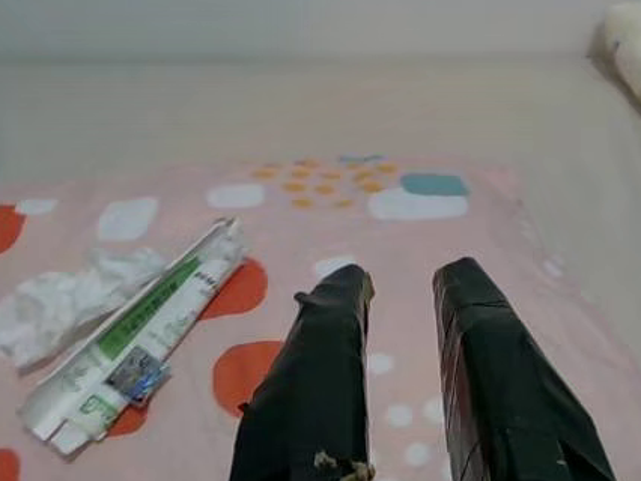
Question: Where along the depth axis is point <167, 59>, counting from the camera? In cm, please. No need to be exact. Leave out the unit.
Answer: 92

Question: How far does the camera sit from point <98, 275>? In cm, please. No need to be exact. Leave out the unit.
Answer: 34

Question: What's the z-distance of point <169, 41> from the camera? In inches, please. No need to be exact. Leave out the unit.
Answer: 35

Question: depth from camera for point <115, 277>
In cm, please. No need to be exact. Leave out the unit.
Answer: 34

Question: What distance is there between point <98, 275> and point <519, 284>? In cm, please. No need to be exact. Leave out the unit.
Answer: 25

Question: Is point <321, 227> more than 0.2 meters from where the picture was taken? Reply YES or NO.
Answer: YES

